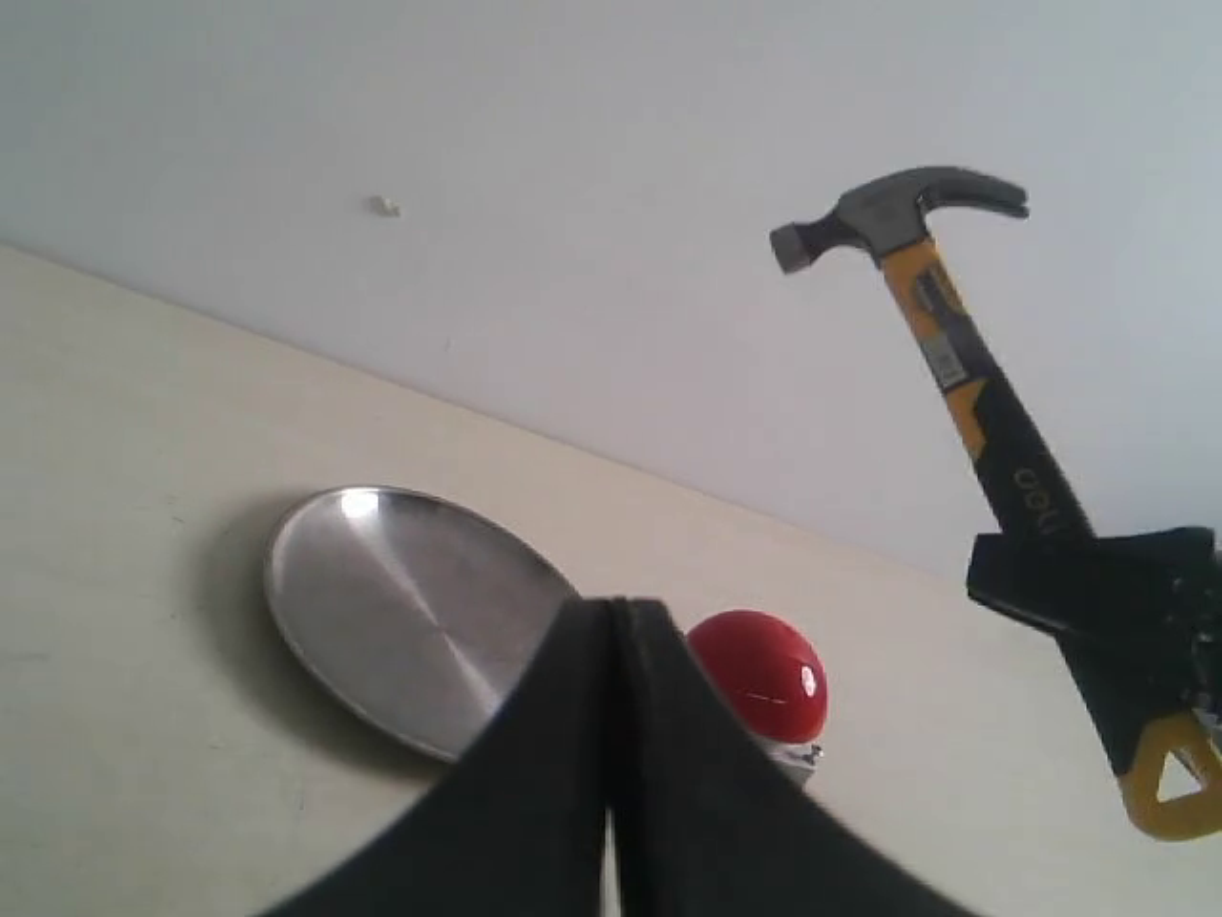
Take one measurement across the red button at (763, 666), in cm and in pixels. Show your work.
Real span ≈ 8.3 cm
Edges: (725, 612), (814, 737)
Apparent span = √((814 − 725)² + (737 − 612)²) = 153 px
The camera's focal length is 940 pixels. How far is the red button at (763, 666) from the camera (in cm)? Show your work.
Distance = focal length × real span / apparent span = 940 × 8.3 / 153 = 51.0 cm
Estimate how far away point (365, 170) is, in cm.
62.4
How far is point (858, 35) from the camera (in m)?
0.646
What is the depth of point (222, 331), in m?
0.648
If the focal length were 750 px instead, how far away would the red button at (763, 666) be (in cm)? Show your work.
Distance = focal length × real span / apparent span = 750 × 8.3 / 153 = 40.7 cm
